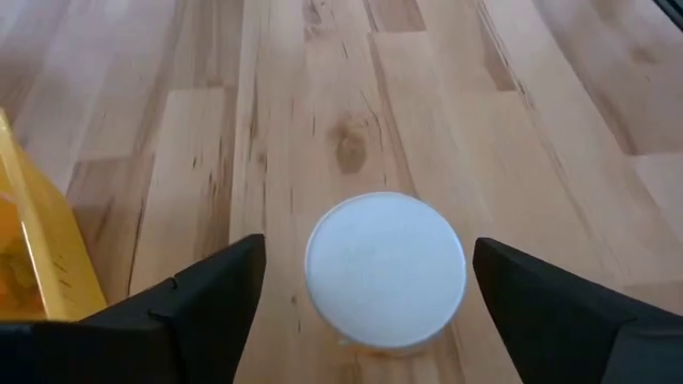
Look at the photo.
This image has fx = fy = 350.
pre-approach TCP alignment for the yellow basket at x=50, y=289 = 9.5 centimeters to the left / 0.4 centimeters down
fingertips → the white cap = 1.6 centimeters
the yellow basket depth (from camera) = 9.9 centimeters
